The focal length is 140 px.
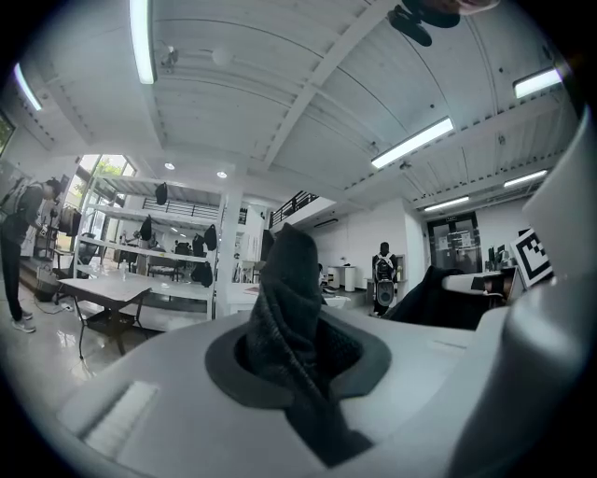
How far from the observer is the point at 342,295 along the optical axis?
3.260 metres

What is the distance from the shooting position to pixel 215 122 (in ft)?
5.002

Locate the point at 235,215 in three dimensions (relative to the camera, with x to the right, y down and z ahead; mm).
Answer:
(-909, -330, 2062)

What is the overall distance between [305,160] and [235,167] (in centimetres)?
124.8

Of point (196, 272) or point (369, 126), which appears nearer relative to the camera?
point (369, 126)

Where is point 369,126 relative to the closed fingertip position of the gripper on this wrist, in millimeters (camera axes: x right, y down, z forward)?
(964, -1478, 1305)

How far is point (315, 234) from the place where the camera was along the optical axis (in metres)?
6.083

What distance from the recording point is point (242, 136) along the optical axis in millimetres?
1848

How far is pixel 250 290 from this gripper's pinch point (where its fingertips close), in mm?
1172

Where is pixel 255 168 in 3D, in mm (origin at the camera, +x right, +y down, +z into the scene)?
(-707, -1221, 2331)

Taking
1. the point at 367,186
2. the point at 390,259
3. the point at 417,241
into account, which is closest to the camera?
the point at 390,259

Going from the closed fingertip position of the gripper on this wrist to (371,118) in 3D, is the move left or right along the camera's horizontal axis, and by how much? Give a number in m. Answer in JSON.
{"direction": "right", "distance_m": 0.989}

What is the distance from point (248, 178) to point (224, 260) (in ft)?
19.977

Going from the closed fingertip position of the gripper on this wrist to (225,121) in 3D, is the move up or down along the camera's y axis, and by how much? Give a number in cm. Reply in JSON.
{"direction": "up", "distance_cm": 167.5}

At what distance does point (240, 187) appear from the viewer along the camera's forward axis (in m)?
2.150

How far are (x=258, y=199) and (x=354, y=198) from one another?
632.4 cm

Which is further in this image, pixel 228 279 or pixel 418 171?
pixel 418 171

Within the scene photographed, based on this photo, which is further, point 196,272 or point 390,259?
point 390,259

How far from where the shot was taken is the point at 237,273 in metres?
4.618

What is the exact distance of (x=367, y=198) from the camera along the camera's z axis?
3.561 meters

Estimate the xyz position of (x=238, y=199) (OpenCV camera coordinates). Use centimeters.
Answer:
(-89.5, -59.3, 211.4)

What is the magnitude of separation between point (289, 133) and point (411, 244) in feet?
12.392

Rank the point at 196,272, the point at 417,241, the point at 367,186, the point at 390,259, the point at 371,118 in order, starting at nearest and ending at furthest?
the point at 371,118, the point at 196,272, the point at 390,259, the point at 367,186, the point at 417,241

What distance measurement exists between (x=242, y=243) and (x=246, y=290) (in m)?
5.276

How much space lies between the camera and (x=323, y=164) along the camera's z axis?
247.2cm

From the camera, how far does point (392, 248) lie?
3.228 meters

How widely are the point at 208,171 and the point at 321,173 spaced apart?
15.226ft
